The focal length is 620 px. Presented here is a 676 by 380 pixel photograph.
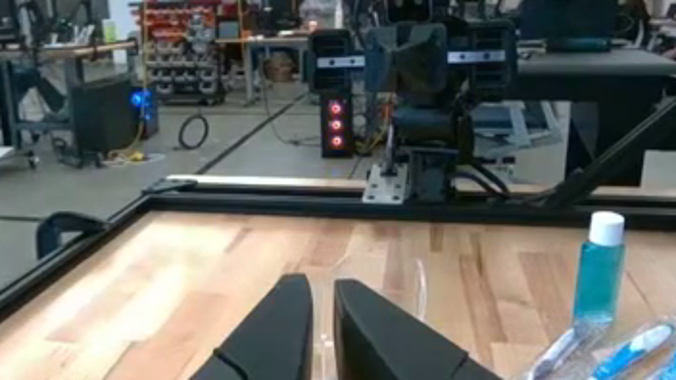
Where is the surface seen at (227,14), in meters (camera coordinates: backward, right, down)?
(-4.469, -0.812, -1.277)

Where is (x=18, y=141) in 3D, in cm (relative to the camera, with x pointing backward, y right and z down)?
(-372.7, -202.7, -31.2)

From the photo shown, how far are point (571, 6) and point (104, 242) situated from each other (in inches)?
39.26

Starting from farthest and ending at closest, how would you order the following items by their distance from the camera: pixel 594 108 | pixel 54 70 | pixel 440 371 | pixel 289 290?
pixel 54 70, pixel 594 108, pixel 289 290, pixel 440 371

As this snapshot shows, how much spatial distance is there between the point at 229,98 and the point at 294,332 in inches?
190.63

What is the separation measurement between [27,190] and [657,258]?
3340 millimetres

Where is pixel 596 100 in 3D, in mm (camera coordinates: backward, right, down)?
(-1028, 400, -140)

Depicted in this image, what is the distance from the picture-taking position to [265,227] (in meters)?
0.676

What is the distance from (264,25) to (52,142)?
67.24 inches

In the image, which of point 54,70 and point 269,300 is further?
point 54,70

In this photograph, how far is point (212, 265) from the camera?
577 mm

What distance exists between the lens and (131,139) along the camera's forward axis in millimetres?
3946

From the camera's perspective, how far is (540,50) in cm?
127.1

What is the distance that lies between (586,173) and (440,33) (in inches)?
10.45

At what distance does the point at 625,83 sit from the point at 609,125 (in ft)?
0.225

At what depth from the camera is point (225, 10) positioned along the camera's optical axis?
4.463 m

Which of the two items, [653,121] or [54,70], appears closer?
[653,121]

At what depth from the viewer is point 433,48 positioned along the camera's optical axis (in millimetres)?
547

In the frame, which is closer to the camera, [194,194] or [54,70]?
[194,194]

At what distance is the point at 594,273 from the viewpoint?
0.463m

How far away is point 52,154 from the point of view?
156.91 inches

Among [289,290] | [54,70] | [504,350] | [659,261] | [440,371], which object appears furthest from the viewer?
[54,70]

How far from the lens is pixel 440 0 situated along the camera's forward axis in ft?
1.891
